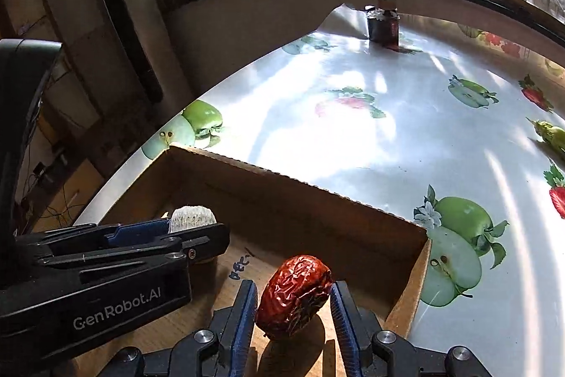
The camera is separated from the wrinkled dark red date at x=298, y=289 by 10.9 cm.
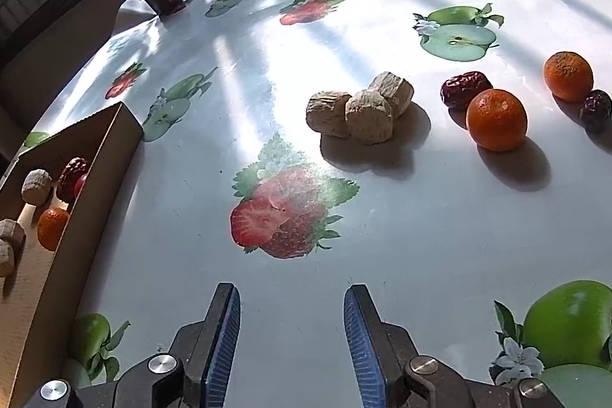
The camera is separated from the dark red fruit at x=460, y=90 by 18.9 cm.
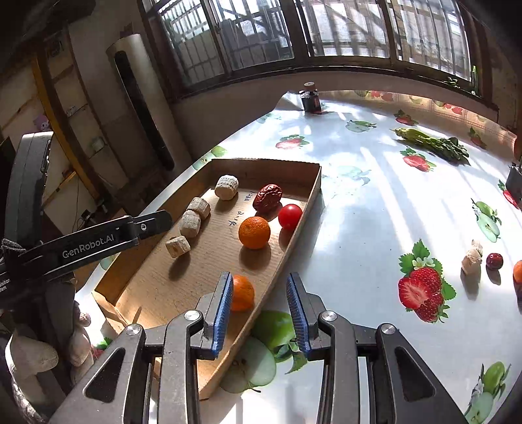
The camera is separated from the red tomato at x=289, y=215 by 22.2 cm.
